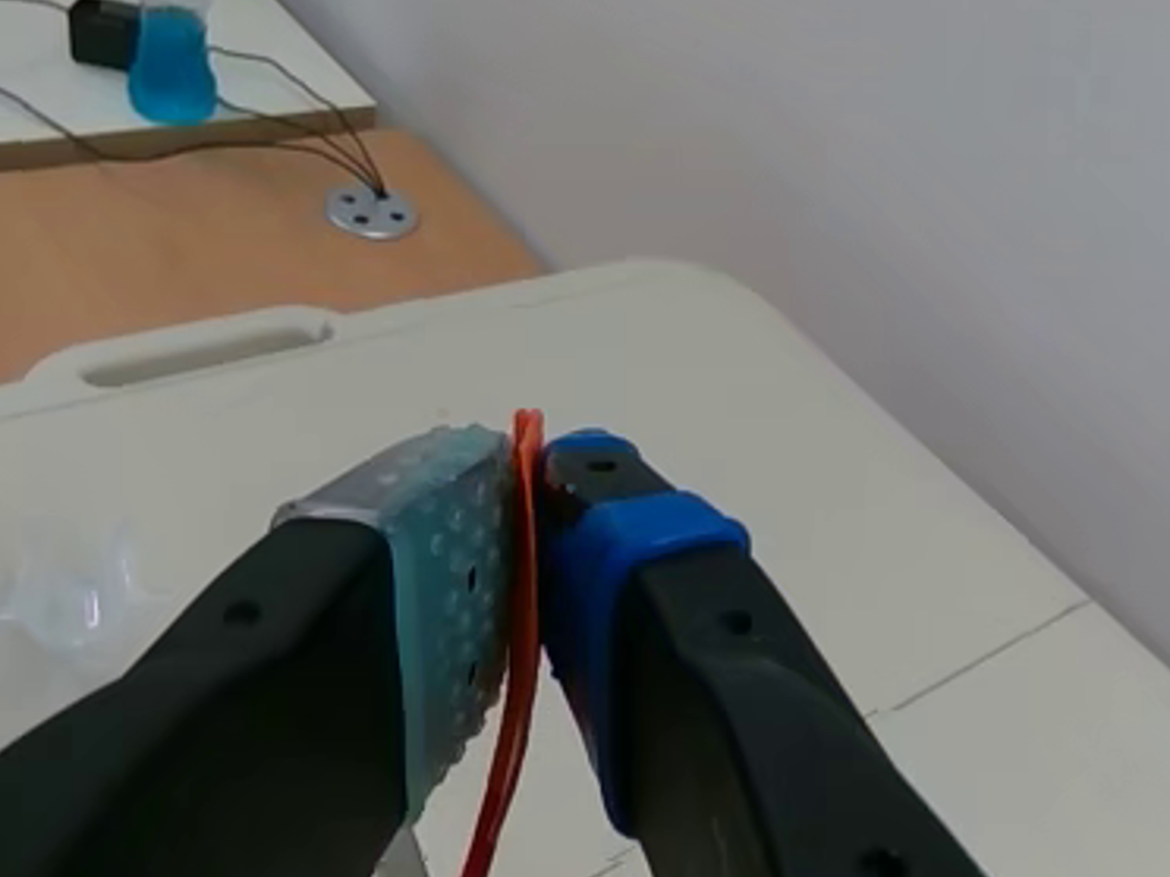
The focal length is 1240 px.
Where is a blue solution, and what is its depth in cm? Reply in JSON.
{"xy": [174, 89], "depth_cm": 98.9}
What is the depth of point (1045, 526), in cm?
69.3
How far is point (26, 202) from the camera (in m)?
0.890
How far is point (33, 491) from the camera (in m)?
0.428
